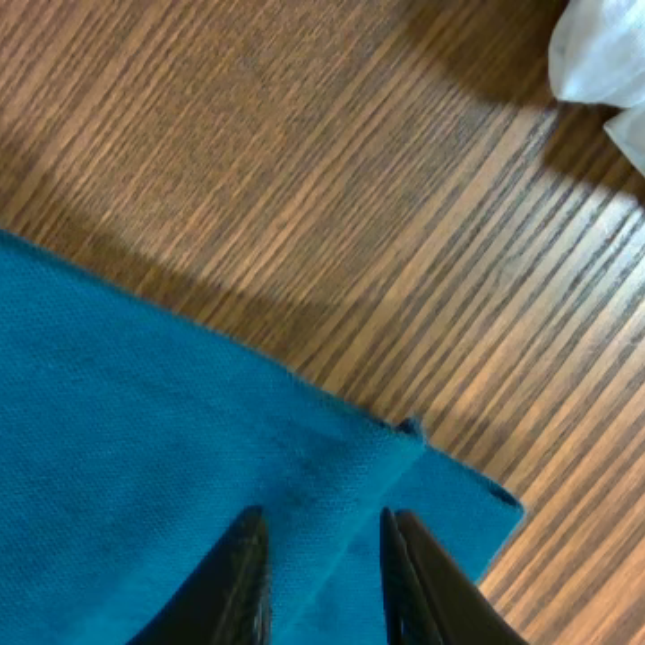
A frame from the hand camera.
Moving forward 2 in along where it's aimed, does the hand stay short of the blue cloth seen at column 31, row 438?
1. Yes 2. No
2. No
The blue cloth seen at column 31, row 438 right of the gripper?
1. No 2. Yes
1. No
